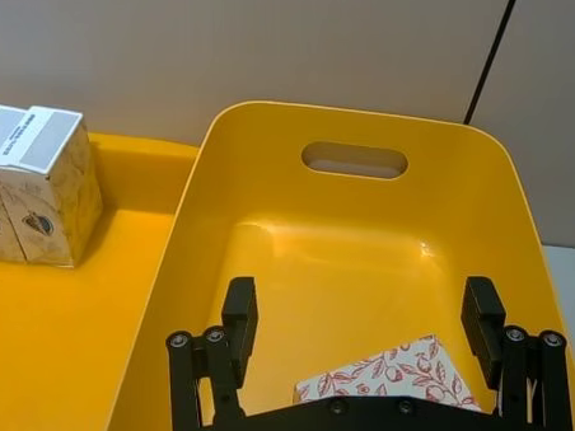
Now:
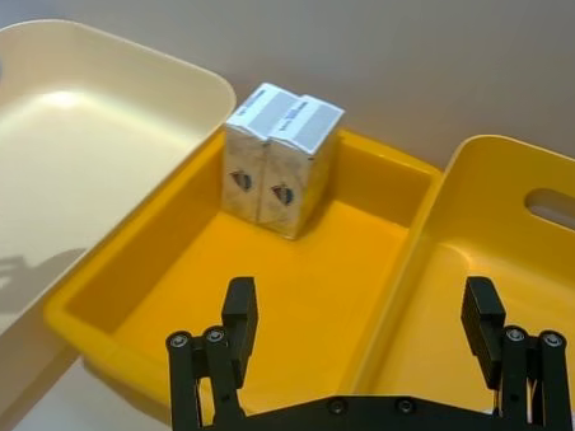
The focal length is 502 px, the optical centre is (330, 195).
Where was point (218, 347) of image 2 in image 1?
on the gripper
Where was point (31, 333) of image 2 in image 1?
out of view
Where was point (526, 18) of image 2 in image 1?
out of view
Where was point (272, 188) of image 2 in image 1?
[24, 220]
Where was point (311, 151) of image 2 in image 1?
[45, 170]
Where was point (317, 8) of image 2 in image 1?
[8, 4]
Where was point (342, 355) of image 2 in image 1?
hidden
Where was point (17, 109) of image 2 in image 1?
out of view
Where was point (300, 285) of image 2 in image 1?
[93, 314]
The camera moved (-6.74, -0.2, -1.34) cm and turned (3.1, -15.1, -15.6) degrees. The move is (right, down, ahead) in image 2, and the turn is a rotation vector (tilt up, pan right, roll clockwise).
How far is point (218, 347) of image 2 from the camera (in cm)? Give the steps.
In image 1: it moves with the camera, so can't triangulate
Depth by eye ≈ 14.5 cm
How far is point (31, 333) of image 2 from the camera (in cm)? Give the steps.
In image 1: out of view, so can't triangulate
Depth by eye ≈ 28.1 cm
